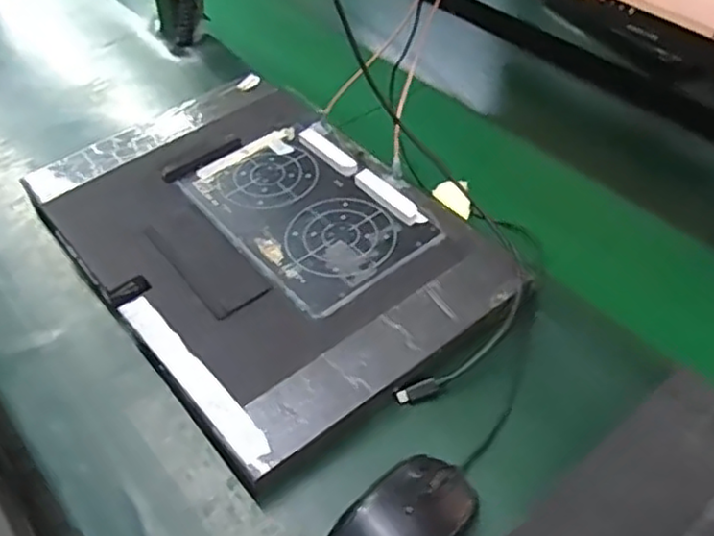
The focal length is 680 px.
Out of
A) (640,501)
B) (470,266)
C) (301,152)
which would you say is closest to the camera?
(640,501)

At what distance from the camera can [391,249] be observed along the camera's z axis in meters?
0.54

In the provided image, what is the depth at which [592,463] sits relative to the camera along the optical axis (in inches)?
16.53

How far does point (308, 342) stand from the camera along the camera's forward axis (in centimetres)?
48.5

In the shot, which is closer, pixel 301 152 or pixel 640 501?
pixel 640 501

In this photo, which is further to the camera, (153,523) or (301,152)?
(301,152)

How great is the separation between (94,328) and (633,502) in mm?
400

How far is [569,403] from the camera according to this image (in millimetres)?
483

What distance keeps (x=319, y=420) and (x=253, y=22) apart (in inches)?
47.81

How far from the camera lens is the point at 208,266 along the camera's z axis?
1.746 ft

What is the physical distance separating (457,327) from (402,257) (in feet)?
0.24

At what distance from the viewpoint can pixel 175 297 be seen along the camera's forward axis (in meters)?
0.51

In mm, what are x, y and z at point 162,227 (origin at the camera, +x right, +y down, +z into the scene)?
(-160, -34, 563)

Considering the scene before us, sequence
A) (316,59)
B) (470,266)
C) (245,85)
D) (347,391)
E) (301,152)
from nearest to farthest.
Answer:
(347,391) → (470,266) → (301,152) → (245,85) → (316,59)

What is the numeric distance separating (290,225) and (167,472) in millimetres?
215

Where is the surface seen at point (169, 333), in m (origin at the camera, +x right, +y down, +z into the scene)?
(-0.135, 0.047, 0.490)

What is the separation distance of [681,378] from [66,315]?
453 millimetres

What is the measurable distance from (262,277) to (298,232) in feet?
0.17

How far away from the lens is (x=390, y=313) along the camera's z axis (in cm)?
50.0

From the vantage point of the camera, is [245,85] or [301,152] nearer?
[301,152]

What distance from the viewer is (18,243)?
591 millimetres

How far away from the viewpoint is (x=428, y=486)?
16.17 inches

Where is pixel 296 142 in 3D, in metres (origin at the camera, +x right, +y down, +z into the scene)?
(-0.056, -0.116, 0.629)
